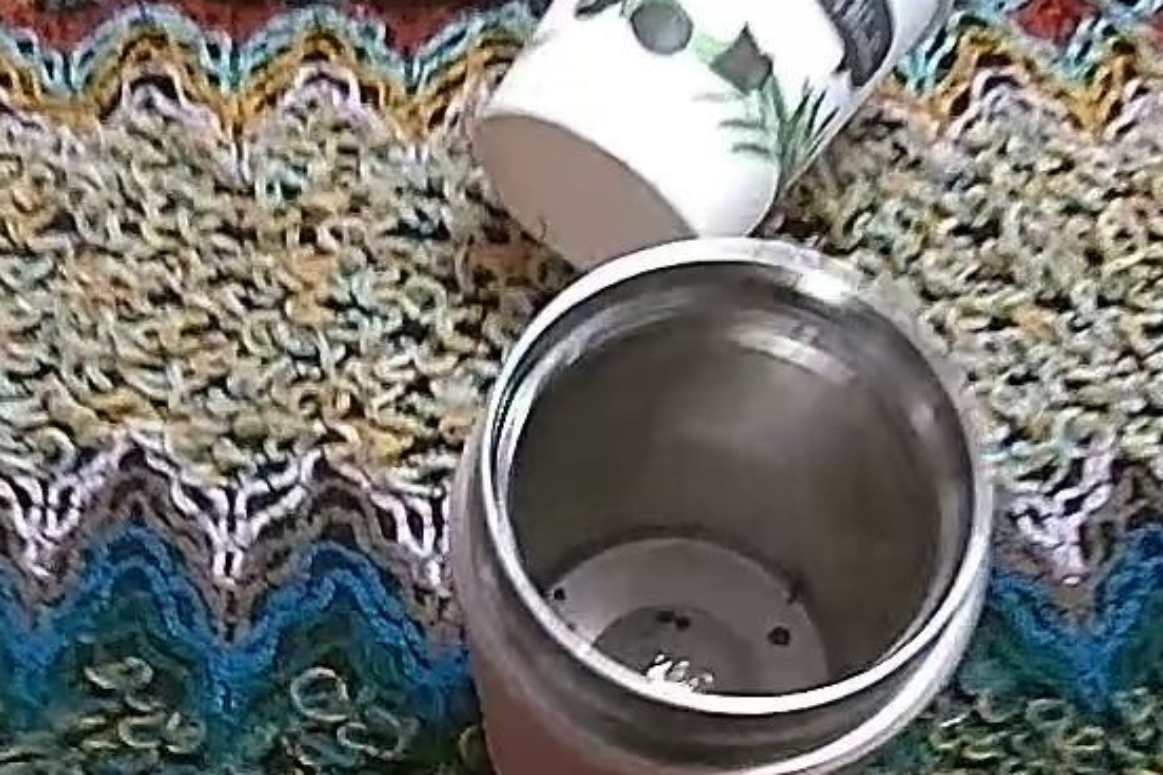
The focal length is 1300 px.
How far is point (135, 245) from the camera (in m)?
0.27
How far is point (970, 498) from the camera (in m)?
0.14
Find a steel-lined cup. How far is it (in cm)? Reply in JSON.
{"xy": [719, 552], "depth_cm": 22.6}
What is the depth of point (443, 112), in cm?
28.2
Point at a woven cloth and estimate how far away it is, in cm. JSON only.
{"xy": [15, 314], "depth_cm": 25.8}
